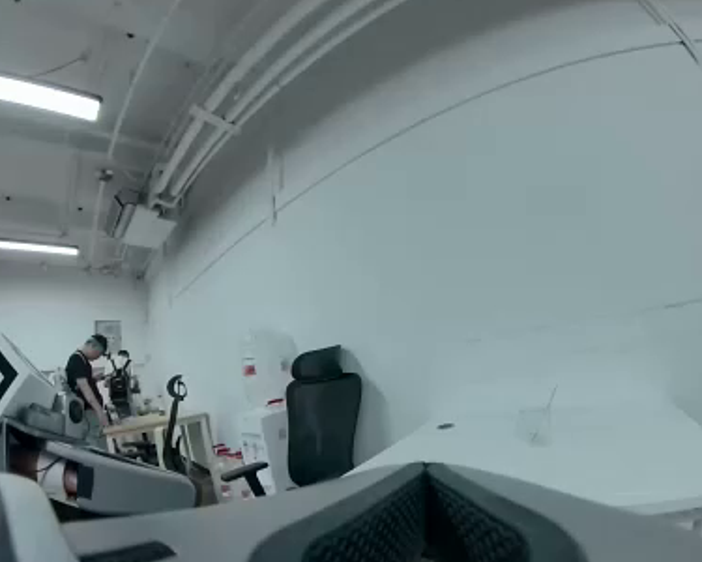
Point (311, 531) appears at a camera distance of 59 mm.
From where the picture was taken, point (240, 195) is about 2617 mm away.
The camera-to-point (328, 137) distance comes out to 1851 mm.
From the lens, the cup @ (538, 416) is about 569 mm away.
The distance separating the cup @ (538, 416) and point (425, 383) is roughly 593 mm.
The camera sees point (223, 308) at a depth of 2570 mm.
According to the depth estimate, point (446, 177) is 1209 mm from the camera.
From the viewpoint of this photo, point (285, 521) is 64 mm away.
